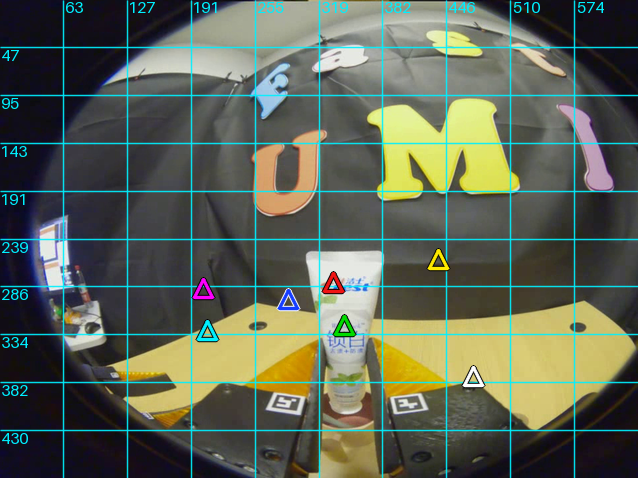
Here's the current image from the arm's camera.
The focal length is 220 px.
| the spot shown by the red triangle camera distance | 101 mm |
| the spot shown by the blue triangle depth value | 634 mm |
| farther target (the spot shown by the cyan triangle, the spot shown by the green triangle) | the spot shown by the cyan triangle |
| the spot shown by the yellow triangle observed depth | 416 mm |
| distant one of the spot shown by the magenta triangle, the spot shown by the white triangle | the spot shown by the magenta triangle |
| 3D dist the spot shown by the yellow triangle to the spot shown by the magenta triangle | 870 mm |
